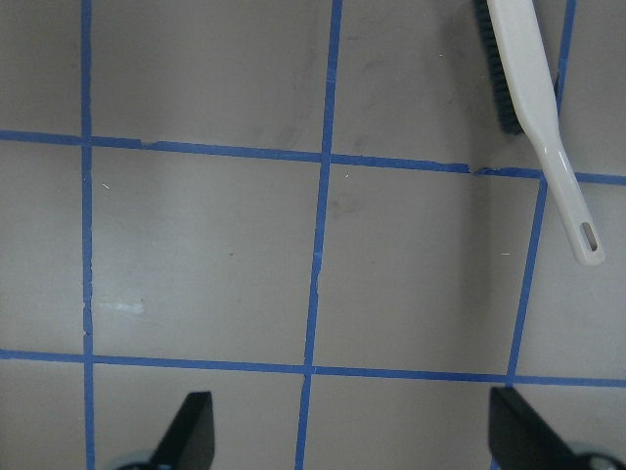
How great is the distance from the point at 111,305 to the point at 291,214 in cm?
22.1

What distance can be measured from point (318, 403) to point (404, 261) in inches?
7.63

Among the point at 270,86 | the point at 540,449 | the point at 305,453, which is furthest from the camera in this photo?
the point at 305,453

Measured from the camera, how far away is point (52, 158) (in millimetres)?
460

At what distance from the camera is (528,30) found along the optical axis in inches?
16.14

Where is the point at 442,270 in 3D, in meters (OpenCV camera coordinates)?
(0.137, 0.043, 0.503)

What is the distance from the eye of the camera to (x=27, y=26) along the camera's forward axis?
43.6cm

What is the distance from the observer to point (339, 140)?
47.1cm

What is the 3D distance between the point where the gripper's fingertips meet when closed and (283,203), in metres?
0.337

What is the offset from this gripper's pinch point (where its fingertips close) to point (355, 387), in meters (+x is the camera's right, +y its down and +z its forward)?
(0.032, 0.120, 0.364)

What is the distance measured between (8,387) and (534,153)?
24.98 inches

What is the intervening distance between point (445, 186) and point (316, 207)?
0.460 feet

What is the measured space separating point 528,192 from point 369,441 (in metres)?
0.340

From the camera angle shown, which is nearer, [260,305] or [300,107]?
[300,107]

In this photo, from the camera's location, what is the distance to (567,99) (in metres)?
0.474

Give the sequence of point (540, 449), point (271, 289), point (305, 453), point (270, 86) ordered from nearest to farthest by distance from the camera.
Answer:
1. point (540, 449)
2. point (270, 86)
3. point (271, 289)
4. point (305, 453)

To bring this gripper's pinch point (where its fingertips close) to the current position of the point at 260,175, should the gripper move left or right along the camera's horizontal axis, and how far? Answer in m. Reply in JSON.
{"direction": "left", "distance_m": 0.072}

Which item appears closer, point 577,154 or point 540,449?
point 540,449

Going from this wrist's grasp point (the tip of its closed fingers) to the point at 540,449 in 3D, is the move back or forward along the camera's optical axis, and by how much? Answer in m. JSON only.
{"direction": "back", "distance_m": 0.048}

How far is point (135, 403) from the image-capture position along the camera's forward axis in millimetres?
515

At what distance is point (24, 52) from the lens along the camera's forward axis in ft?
1.444

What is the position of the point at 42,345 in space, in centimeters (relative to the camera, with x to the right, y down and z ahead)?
(-30.5, 12.5, 49.6)

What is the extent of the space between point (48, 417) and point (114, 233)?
23.2 cm

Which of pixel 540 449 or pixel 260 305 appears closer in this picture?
pixel 540 449

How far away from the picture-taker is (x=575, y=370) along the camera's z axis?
534mm

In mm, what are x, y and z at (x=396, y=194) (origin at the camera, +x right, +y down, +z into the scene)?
(83, -40, 484)

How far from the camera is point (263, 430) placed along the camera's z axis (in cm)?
52.8
